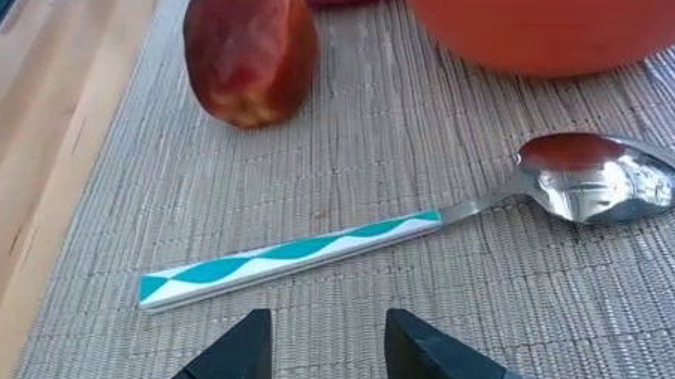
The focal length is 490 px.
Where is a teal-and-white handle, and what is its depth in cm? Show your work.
Pixel: (187, 284)
Edge pixels: (138, 295), (437, 228)
Apparent size = √((437 − 138)² + (295 − 228)²) = 306 px
Physical size ≈ 11.8 cm
Distance from the camera = focal length × physical size ÷ apparent size = 490 × 11.8 ÷ 306 = 18.9 cm
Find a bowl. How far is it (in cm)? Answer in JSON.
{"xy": [529, 30], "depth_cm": 16.2}
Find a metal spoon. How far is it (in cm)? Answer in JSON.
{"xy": [602, 179], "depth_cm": 15.9}
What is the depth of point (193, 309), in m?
0.20
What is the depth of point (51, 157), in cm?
29.8
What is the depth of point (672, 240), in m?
0.15
